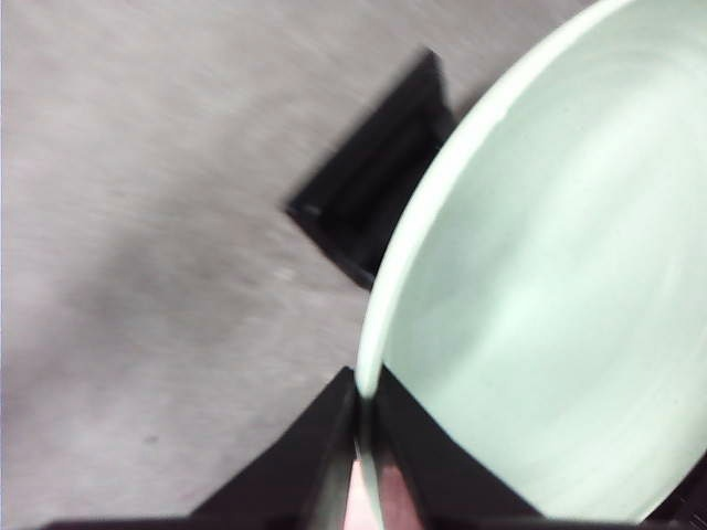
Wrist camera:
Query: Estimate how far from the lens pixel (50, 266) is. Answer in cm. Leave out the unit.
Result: 36.0
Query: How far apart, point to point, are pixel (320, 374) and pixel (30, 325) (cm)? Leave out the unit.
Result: 21.4
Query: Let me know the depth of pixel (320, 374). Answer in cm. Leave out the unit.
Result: 30.7
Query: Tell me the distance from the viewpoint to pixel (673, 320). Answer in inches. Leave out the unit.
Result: 8.0
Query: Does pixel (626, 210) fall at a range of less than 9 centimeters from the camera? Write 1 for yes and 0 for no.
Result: 0
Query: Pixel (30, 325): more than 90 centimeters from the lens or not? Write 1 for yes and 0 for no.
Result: 0
